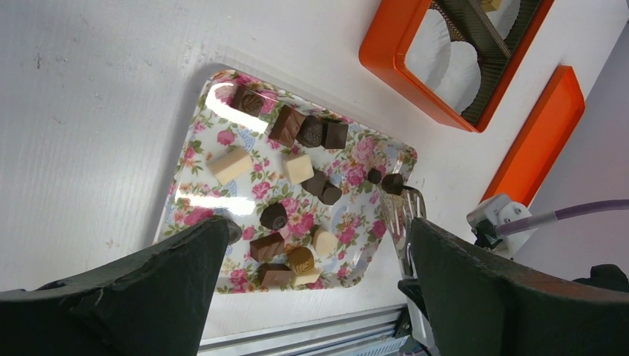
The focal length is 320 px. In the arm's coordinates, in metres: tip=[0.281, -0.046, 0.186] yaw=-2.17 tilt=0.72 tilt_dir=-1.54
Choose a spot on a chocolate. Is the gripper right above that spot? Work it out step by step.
Chocolate: pixel (287, 126)
Where the gripper would land: (203, 127)
Error right in the image: about 0.074 m
Error up in the image: about -0.009 m
Image right, in the arm's axes = (cos(yaw), sin(yaw)) = (cos(-2.17), sin(-2.17)) = (-0.564, -0.826)
Image up, in the arm's axes = (-sin(yaw), cos(yaw)) = (0.826, -0.564)
Move = error right * image right + error up * image up = 0.074 * (-0.564, -0.826) + (-0.009) * (0.826, -0.564) = (-0.049, -0.056) m
Goal = tip + move = (0.281, -0.046) + (-0.049, -0.056) = (0.232, -0.102) m
Distance to move = sqrt((-0.049)^2 + (-0.056)^2) = 0.074 m
Lined up (within 0.02 m)? 0.074 >= 0.02, so no
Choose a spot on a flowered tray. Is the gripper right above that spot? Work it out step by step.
Flowered tray: pixel (223, 130)
Where the gripper would land: (203, 127)
Error right in the image: about 0.017 m
Error up in the image: about -0.005 m
Image right, in the arm's axes = (cos(yaw), sin(yaw)) = (cos(-2.17), sin(-2.17)) = (-0.564, -0.826)
Image up, in the arm's axes = (-sin(yaw), cos(yaw)) = (0.826, -0.564)
Move = error right * image right + error up * image up = 0.017 * (-0.564, -0.826) + (-0.005) * (0.826, -0.564) = (-0.014, -0.011) m
Goal = tip + move = (0.281, -0.046) + (-0.014, -0.011) = (0.267, -0.057) m
Distance to move = sqrt((-0.014)^2 + (-0.011)^2) = 0.018 m
Lined up (within 0.02 m)? 0.018 < 0.02, so yes
